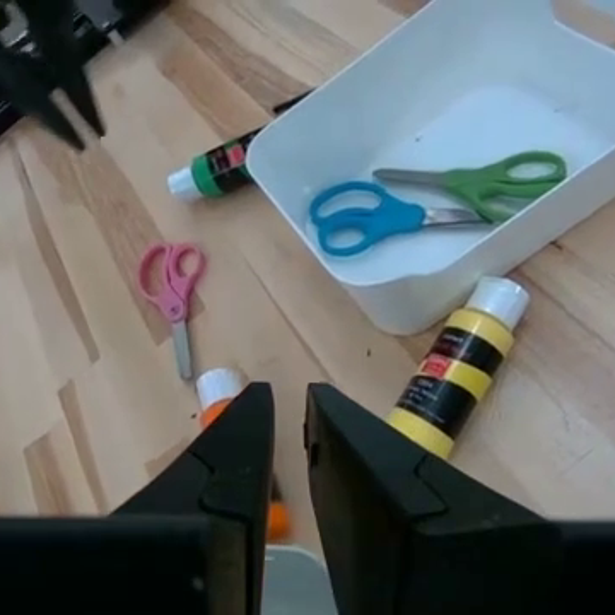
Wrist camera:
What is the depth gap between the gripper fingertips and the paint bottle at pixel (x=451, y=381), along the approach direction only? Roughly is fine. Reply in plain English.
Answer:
The paint bottle at pixel (x=451, y=381) lies ahead of the gripper tips, along the gripper axis, by 15 cm.
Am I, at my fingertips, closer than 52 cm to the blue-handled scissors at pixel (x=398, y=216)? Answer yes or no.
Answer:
Yes
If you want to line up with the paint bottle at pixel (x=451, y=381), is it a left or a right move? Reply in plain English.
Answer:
With respect to the fingers, the paint bottle at pixel (x=451, y=381) is located on the right.
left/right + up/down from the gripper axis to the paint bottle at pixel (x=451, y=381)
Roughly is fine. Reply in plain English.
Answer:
The alignment correction needed for the paint bottle at pixel (x=451, y=381) in the gripper frame is 9 cm right and 7 cm down.
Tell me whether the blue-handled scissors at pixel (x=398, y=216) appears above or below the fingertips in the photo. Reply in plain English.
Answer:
The blue-handled scissors at pixel (x=398, y=216) appears above the fingertips in the photo.
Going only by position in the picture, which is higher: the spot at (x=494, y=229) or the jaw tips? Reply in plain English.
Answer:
The spot at (x=494, y=229) is higher in the picture.
